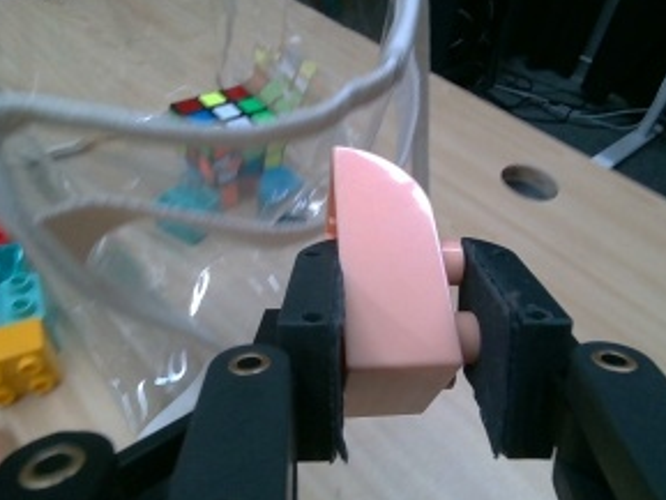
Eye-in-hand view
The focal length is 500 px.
Query: Which has the lower depth value, pixel (462, 275) or pixel (270, 448)?
Result: pixel (270, 448)
Query: Which has the lower depth value, pixel (120, 314) or pixel (531, 167)?
Result: pixel (120, 314)
Query: Which has the lower depth value, pixel (38, 408) or pixel (144, 261)?
Result: pixel (38, 408)
Query: Find the depth of pixel (130, 349). Give it in cm.
Result: 27.2
Query: What is the direct line distance between pixel (531, 167) and pixel (462, 275) (cm)?
Result: 37.9
